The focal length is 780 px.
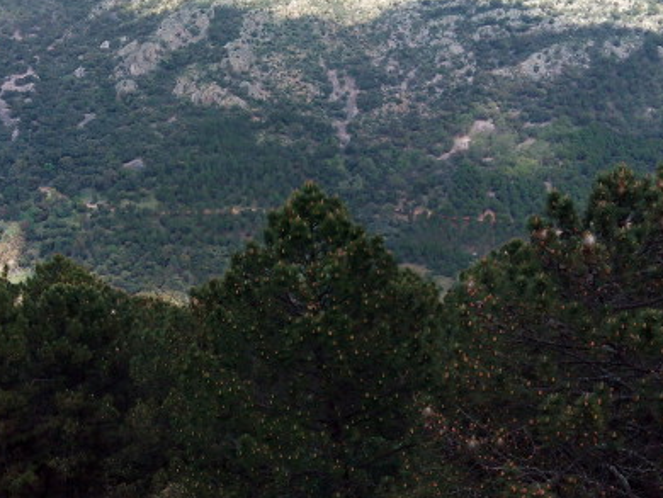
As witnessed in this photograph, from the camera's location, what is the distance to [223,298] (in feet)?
61.7

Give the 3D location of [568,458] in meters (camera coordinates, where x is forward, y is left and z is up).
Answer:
(15.32, -4.56, -4.09)

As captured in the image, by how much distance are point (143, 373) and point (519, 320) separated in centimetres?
1347

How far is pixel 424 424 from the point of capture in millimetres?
16479

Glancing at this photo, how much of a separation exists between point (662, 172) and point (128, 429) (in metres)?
17.5

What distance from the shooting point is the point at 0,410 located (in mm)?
24124

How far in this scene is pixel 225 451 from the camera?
62.5 feet

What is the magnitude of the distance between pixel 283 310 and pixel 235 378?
75.6 inches

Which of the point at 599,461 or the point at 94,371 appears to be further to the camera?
the point at 94,371

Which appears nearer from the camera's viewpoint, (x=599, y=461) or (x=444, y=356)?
(x=599, y=461)

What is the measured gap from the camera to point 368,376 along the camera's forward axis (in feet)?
58.3

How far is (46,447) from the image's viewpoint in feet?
82.4

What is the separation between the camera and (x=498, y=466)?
600 inches

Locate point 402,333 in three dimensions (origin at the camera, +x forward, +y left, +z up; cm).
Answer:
(1836, -161, -203)

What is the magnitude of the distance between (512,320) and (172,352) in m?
12.2

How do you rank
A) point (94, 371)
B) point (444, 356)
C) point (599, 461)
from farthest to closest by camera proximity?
point (94, 371) > point (444, 356) > point (599, 461)

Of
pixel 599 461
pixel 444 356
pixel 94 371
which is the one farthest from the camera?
pixel 94 371

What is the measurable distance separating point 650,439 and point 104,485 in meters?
18.0

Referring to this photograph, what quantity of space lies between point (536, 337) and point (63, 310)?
1636 centimetres

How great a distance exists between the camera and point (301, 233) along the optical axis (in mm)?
18498

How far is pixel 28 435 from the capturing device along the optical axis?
976 inches

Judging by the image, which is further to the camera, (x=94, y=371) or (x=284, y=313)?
(x=94, y=371)

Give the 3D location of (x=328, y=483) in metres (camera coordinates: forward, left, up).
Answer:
(17.46, 0.07, -5.38)
